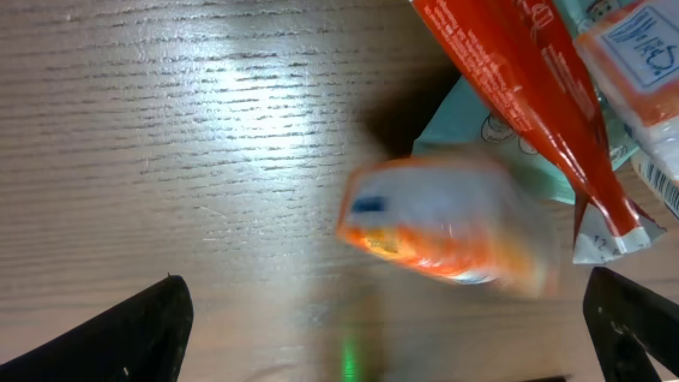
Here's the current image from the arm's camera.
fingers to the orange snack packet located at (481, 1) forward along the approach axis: 2.8 cm
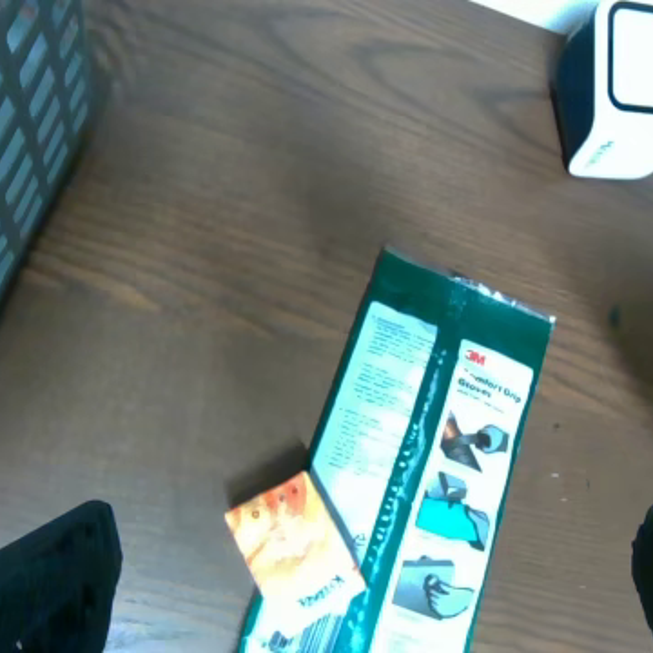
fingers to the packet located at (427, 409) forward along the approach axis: 26.6 cm
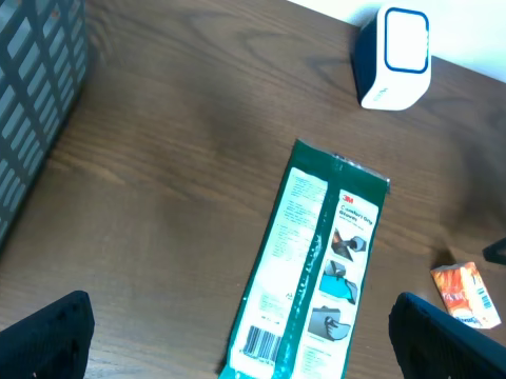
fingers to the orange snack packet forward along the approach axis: 25.4 cm
